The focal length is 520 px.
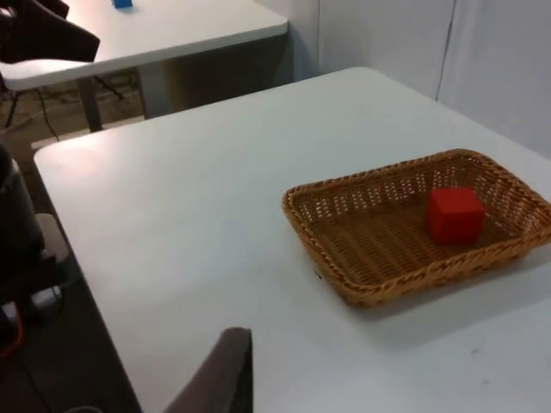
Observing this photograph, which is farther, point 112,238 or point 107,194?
point 107,194

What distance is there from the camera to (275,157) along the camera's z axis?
32.40 inches

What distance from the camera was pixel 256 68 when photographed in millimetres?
1461

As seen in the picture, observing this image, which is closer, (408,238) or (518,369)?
(518,369)

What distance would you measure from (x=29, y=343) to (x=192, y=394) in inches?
61.39

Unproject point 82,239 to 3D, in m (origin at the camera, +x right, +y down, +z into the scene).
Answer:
(-0.243, 0.023, 0.666)

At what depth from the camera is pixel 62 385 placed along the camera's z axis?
4.461 feet

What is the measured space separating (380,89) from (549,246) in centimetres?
47.9

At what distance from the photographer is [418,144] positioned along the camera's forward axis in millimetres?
853

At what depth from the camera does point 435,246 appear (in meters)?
0.631

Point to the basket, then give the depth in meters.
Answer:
(414, 229), 0.656 meters

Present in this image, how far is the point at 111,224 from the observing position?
69.1cm

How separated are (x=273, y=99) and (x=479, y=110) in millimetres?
363

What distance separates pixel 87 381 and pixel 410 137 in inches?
40.41

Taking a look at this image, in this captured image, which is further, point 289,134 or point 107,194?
point 289,134

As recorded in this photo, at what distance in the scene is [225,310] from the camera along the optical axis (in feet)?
1.875

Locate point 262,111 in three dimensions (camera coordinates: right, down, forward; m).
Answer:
(-0.023, -0.198, 0.944)

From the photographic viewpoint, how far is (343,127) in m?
0.897
